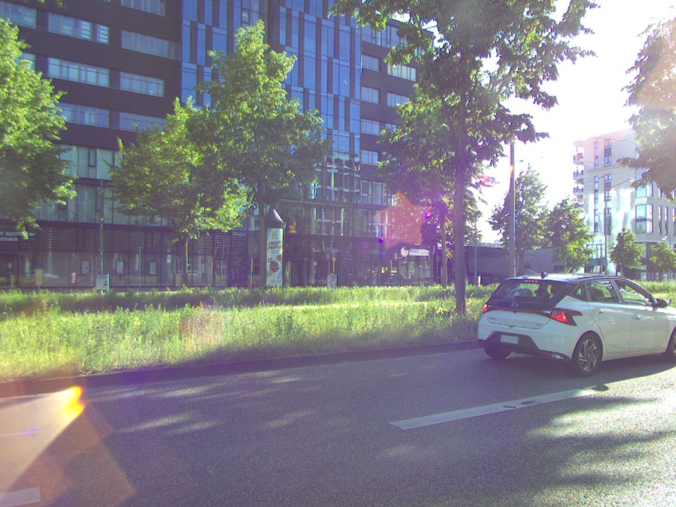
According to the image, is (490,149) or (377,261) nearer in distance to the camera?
(490,149)

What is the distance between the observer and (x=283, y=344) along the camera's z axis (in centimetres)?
785

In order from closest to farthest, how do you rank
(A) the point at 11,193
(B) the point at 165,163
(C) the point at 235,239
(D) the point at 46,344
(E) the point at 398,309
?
(D) the point at 46,344
(E) the point at 398,309
(A) the point at 11,193
(B) the point at 165,163
(C) the point at 235,239

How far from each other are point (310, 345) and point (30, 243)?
37653mm

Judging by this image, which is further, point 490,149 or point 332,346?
point 490,149

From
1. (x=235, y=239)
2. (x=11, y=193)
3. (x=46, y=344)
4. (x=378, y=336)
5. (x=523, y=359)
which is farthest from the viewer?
(x=235, y=239)

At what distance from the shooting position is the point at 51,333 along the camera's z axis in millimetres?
7402

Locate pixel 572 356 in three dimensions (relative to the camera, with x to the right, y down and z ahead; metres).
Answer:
(3.34, 1.40, 7.20)

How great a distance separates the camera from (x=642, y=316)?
8.10m

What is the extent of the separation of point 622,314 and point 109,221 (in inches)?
1580

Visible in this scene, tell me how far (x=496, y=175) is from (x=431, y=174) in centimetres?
412

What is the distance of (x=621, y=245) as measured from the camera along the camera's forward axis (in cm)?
5438

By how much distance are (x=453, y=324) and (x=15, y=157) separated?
606 inches

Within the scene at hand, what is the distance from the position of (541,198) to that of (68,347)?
44878mm

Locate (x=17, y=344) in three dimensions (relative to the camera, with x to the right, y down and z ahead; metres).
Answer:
(-4.39, 1.20, 6.77)

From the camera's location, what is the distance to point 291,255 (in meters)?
48.5

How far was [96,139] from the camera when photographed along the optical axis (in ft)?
132

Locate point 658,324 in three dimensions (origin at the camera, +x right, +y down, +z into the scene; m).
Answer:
(5.29, 1.13, 8.37)

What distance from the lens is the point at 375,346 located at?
838 centimetres

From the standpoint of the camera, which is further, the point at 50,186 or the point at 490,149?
the point at 50,186

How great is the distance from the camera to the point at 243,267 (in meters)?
46.7

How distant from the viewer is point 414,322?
31.3 ft

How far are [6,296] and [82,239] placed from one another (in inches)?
1055
